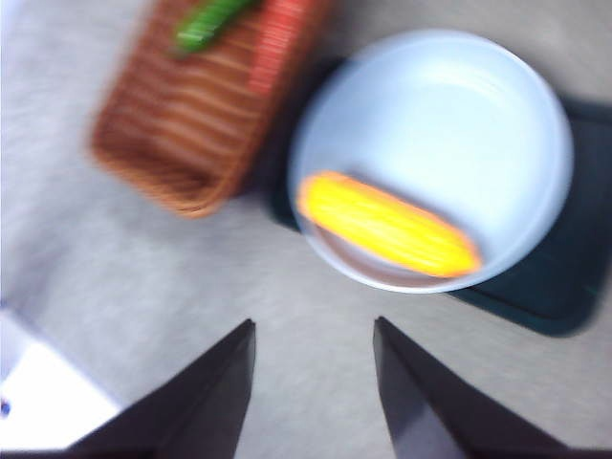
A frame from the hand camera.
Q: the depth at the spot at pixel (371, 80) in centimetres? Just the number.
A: 36.0
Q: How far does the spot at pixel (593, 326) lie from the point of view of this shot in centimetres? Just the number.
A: 27.7
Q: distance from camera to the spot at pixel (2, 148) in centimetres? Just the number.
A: 59.8
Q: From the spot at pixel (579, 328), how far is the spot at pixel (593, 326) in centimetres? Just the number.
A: 1.0
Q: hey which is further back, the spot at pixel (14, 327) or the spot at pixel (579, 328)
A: spot at pixel (14, 327)
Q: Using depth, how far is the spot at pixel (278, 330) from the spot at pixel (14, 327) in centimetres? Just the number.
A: 35.1
